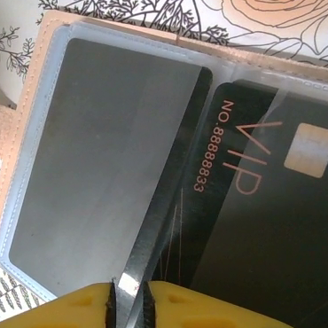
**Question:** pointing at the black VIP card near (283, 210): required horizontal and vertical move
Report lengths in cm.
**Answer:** 3.7 right, 2.7 up

